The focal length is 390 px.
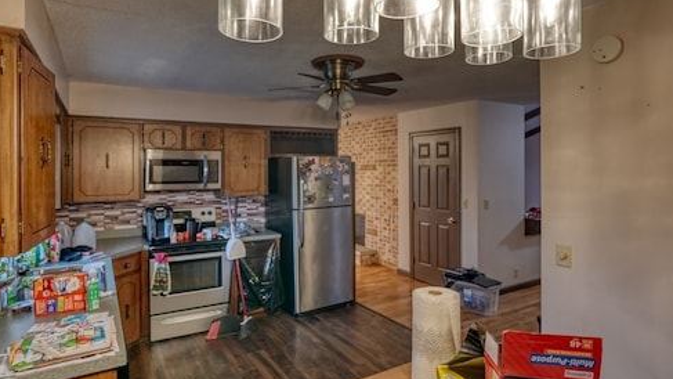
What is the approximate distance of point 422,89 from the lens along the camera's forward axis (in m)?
3.90

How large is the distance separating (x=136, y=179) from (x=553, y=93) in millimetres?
3520

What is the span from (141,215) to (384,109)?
3.25 m

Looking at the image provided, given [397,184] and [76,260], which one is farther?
[397,184]

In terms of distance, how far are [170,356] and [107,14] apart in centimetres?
262

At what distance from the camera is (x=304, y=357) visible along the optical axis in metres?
3.24

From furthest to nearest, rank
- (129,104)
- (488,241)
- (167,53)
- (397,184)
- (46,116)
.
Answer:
(397,184), (488,241), (129,104), (167,53), (46,116)

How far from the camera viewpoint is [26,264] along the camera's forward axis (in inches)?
90.5

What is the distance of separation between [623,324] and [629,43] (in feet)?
4.35

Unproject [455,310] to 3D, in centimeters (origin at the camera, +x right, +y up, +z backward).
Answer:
(36, -37, -124)

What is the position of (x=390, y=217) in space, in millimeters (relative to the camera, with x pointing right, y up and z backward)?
(809, -422, -6042)

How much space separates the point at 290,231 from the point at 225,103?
1573mm

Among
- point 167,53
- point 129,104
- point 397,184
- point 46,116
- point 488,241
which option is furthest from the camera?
point 397,184

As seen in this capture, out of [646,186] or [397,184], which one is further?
[397,184]

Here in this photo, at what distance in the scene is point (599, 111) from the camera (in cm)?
199

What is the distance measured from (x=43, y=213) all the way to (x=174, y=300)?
196cm

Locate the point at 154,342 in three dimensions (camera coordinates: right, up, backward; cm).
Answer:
(-161, -134, -342)

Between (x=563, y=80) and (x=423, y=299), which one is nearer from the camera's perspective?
(x=423, y=299)

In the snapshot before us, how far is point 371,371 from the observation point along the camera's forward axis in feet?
10.0

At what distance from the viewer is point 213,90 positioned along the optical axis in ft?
12.7

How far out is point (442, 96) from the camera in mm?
4315

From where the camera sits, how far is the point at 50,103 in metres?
1.86

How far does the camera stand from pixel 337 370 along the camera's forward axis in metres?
3.07
